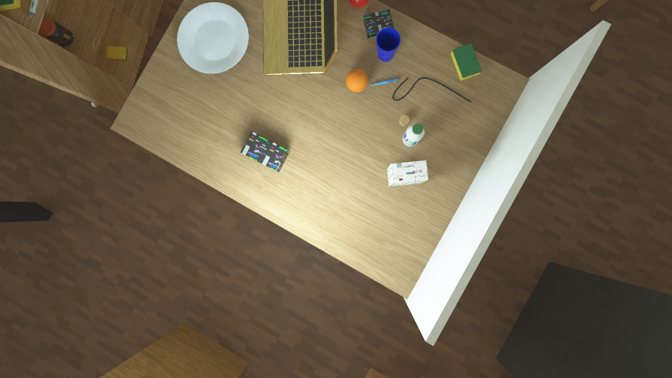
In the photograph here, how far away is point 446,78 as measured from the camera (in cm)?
133.6

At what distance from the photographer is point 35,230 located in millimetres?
2018

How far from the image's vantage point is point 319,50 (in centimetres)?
135.1

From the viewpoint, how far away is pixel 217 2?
1368 millimetres

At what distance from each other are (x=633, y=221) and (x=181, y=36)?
2034mm

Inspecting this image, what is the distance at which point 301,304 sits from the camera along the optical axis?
1926 mm

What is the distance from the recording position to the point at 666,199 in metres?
1.856

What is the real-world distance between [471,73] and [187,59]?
36.54 inches

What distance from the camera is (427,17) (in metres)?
1.960

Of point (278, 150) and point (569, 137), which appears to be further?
point (569, 137)

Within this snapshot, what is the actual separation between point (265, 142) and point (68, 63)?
839mm

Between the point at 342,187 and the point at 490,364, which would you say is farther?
the point at 490,364

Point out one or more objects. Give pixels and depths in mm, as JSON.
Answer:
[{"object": "bottle", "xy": [413, 134], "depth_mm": 1190}, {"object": "plate", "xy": [212, 37], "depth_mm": 1384}, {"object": "box", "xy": [265, 151], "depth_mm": 1294}, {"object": "cup", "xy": [387, 43], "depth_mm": 1329}]

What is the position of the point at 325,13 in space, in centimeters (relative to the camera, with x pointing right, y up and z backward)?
(-3.2, 56.0, -130.9)

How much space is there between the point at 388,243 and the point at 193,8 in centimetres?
100.9

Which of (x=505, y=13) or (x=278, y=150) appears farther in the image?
(x=505, y=13)

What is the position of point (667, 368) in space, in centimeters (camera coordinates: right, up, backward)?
(82.9, -45.0, -102.9)

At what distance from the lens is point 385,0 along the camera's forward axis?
1976 mm
